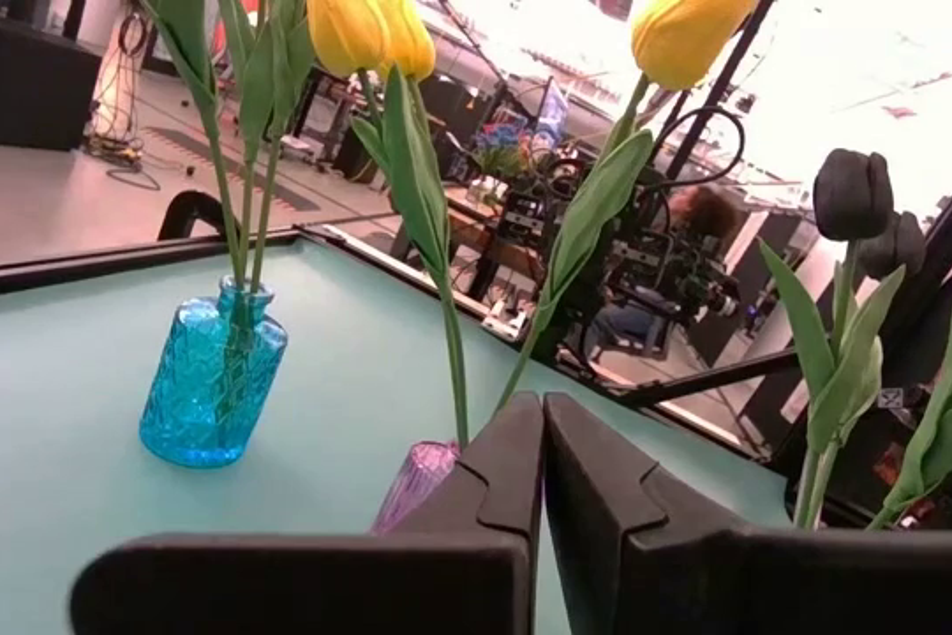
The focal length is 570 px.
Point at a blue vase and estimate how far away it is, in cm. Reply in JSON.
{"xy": [226, 344], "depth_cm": 32.6}
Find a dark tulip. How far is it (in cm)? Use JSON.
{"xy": [852, 196], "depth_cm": 27.6}
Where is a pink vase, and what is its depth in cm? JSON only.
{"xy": [429, 461], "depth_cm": 32.9}
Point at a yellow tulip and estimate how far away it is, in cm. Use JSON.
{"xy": [684, 32], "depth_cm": 19.1}
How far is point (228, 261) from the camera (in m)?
0.622
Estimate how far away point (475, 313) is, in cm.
83.5
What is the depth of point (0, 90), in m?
2.784
